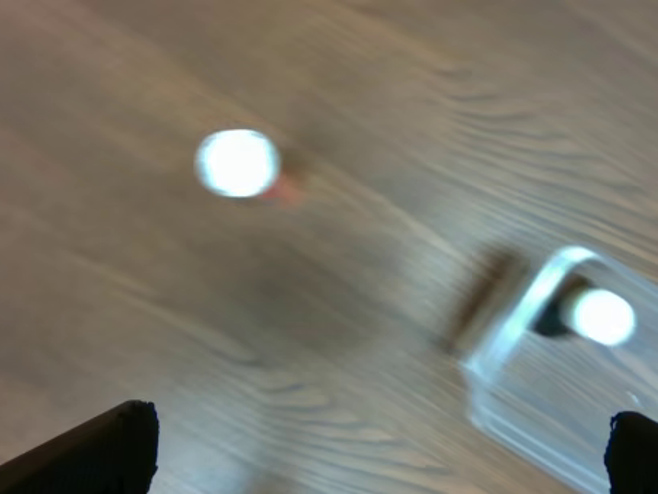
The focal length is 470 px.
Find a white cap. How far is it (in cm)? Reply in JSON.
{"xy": [238, 154], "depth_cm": 23.5}
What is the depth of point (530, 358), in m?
0.39
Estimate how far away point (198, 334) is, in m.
0.38
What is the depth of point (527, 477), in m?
0.39
